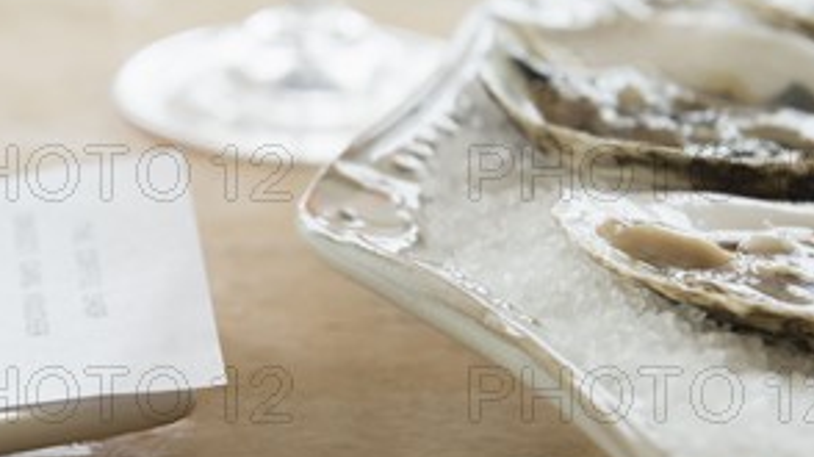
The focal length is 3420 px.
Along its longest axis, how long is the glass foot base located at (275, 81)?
about 0.07 m

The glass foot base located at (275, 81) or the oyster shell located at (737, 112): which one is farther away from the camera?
the glass foot base

